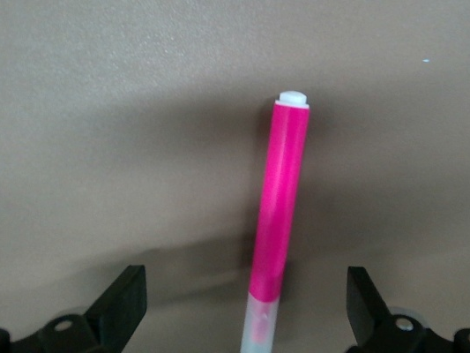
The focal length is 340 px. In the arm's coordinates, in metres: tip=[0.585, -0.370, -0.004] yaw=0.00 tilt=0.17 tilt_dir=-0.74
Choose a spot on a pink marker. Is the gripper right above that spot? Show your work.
Pink marker: pixel (288, 127)
Going straight down, the gripper lands at: (247, 274)
Offset right in the picture ≈ 0.019 m
Offset up in the picture ≈ 0.073 m
Picture right, in the arm's axes = (cos(yaw), sin(yaw)) = (cos(0.00), sin(0.00)) = (1.000, 0.000)
Picture up, in the arm's axes = (-sin(yaw), cos(yaw)) = (0.000, 1.000)
Move = offset right × picture right + offset up × picture up = 0.019 × (1.000, 0.000) + 0.073 × (0.000, 1.000) = (0.019, 0.073) m
New position = tip + move = (0.585, -0.370) + (0.019, 0.073) = (0.604, -0.297) m
Length of the move = √(0.019² + 0.073²) = 0.075 m
Lined up (within 0.02 m)? 0.075 ≥ 0.02, so no
